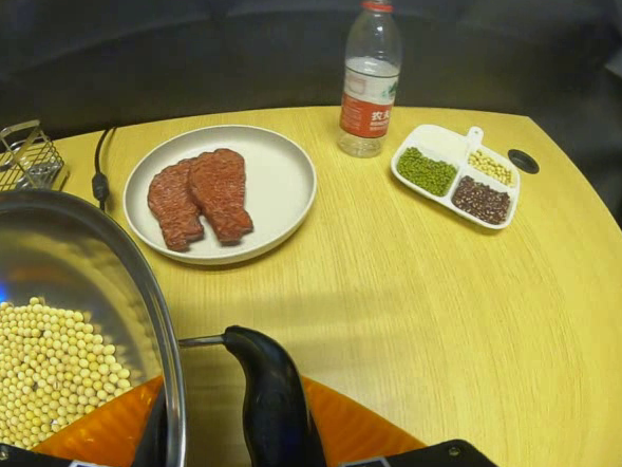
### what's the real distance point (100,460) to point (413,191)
Approximately 39.7 cm.

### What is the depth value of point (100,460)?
Approximately 5.7 cm.

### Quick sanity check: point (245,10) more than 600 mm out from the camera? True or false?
False.

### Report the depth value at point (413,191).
Approximately 39.2 cm.

